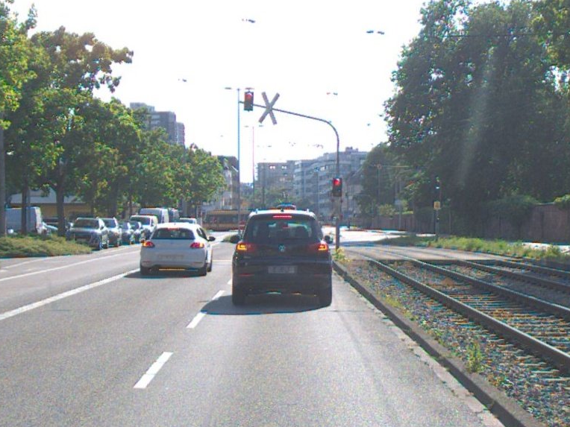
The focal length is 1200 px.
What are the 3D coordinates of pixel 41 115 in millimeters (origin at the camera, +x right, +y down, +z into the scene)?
(-11922, -4606, 59272)

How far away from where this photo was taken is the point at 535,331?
16933mm

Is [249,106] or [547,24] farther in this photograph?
[249,106]

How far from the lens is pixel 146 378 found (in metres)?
11.3

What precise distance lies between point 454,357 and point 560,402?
8.90 ft

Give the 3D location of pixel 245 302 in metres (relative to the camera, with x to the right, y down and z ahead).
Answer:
(-0.71, 1.53, 21.65)

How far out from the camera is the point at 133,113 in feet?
242

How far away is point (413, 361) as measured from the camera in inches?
504

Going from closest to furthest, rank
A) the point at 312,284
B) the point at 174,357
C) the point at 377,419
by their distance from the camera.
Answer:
the point at 377,419
the point at 174,357
the point at 312,284

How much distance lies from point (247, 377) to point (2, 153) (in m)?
47.3

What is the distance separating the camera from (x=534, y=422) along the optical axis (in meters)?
8.45

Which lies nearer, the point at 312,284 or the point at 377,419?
the point at 377,419

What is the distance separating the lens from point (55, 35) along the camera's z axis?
68.1m

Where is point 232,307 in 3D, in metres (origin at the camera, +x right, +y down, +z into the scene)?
(-0.90, 1.54, 20.65)

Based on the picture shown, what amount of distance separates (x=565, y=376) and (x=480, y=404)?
2262 mm

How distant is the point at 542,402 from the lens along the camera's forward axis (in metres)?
9.92

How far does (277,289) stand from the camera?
21.2m

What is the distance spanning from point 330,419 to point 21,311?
11225 millimetres

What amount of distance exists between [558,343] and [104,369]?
620 centimetres

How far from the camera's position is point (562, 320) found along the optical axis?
18.7m

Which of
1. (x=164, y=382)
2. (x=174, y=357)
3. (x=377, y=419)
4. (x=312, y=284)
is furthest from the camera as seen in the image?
(x=312, y=284)

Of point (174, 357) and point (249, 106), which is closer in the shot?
point (174, 357)

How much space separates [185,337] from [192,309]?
4577mm
